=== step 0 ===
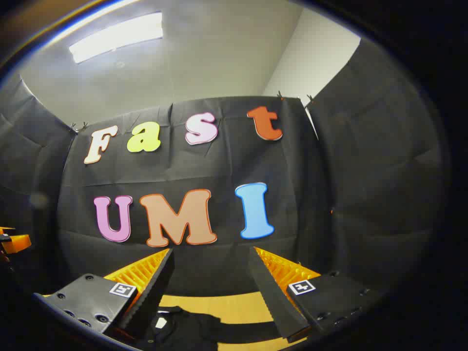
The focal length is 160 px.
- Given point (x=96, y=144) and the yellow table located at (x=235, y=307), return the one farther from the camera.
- Point (x=96, y=144)
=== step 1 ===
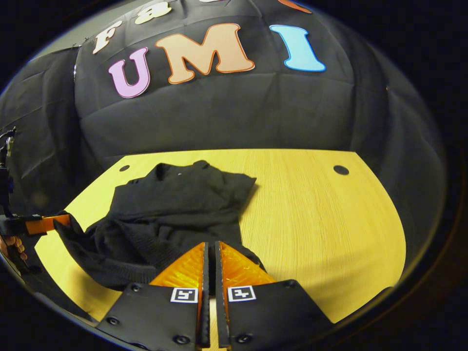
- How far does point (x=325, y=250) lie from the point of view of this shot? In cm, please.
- 23.2 centimetres
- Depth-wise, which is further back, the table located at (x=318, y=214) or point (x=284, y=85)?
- Point (x=284, y=85)
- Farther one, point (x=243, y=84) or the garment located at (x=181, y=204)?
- Point (x=243, y=84)
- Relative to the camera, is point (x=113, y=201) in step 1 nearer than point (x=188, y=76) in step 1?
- Yep
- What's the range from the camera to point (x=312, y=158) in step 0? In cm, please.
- 85.5 centimetres
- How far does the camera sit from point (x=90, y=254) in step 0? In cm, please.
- 48.4 centimetres
